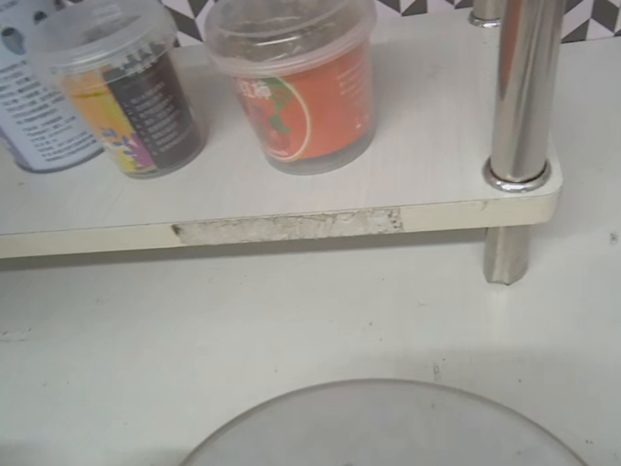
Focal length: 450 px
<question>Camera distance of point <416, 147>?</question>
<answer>23.2 cm.</answer>
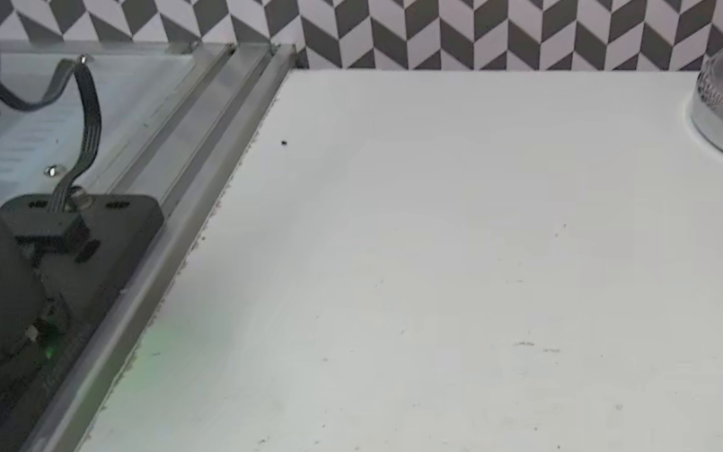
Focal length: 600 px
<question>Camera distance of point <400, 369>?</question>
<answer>22.5 cm.</answer>
